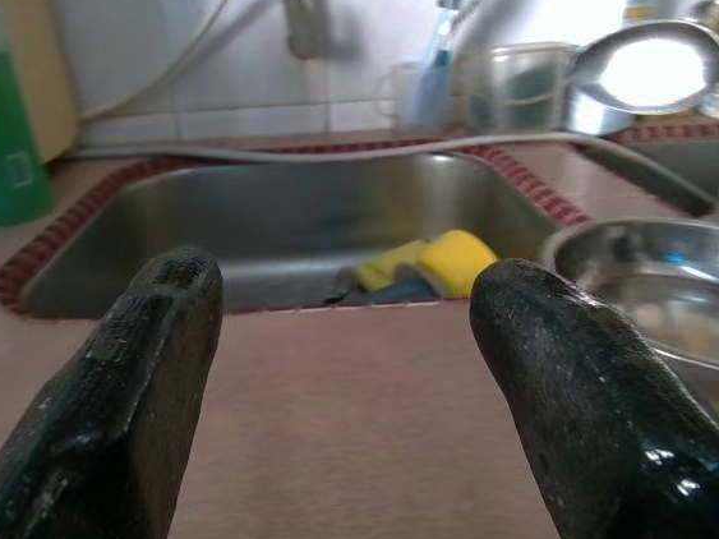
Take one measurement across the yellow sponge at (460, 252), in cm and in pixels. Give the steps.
Real span ≈ 5.2 cm
Opposite edges: (440, 279), (474, 235)
Span in the image = √((474 - 440)² + (279 - 235)²) = 56 px
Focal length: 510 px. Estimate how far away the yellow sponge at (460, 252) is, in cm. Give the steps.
Depth = focal length · real span / span in the image = 510 · 5.2 / 56 = 47.4 cm
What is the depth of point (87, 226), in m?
0.451
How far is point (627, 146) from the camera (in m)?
0.575
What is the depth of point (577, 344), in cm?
7.0
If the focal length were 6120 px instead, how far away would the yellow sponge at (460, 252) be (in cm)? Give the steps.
Depth = focal length · real span / span in the image = 6120 · 5.2 / 56 = 568.3 cm
